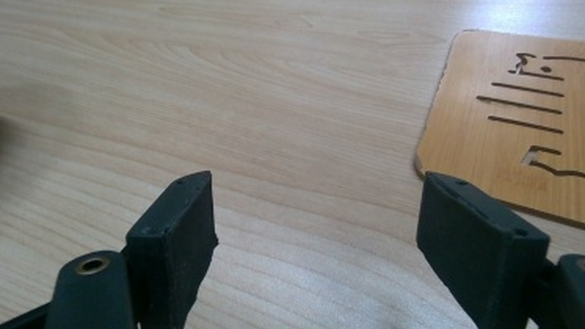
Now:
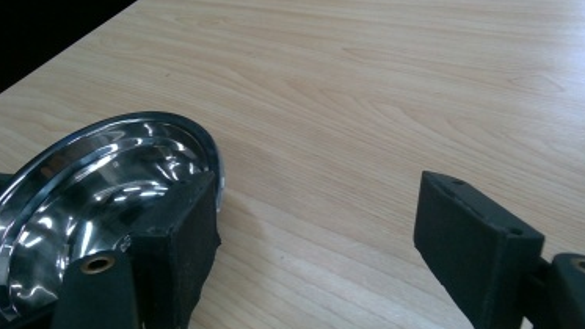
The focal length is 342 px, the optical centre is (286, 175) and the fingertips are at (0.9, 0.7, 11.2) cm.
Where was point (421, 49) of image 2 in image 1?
[220, 4]
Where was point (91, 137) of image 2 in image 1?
out of view
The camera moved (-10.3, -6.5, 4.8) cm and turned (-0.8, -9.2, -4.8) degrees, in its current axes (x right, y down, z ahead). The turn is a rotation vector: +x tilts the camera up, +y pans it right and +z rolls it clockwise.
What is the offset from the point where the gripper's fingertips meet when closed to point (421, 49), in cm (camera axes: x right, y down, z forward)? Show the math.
Same point in image 1: (220, 4)
Lens distortion: small
With the camera's turn undone = (220, 4) rotated by (0.8, 9.2, 4.8) degrees = (290, -2)
Shift in x = 290 - 421 = -131 px
Pixels from centre = 290 - 286 = 4 px
Depth = (focal length · move right - pixels from centre · move ahead) / shift = (342 · (-10.3) - 4 · 4.8) / (-131) = (-3522.6 - 19.2) / (-131) = -3541.8 / (-131) = 27.0 cm
Right of the camera = (x - centre x) · depth / focal length = (421 - 286) · 27.0 / 342 = 10.7 cm
Down from the camera = (y - centre y) · depth / focal length = (49 - 175) · 27.0 / 342 = -9.9 cm
From the fingertips = (right, down, depth) - fingertips = (10.7, -9.9, 27.0) - (0.9, 0.7, 11.2) = (9.8, -10.6, 15.8) cm
Between the fingers? no
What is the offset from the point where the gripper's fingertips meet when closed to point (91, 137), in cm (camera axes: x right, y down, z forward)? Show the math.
Same point in image 1: out of view, so can't triangulate
Estimated depth ≈ 20.8 cm
Right of the camera = (x - centre x) · depth / focal length = (91 - 286) · 20.8 / 342 = -11.9 cm
Down from the camera = (y - centre y) · depth / focal length = (137 - 175) · 20.8 / 342 = -2.3 cm
From the fingertips = (right, down, depth) - fingertips = (-11.9, -2.3, 20.8) - (0.9, 0.7, 11.2) = (-12.8, -3.0, 9.6) cm
Between the fingers? no
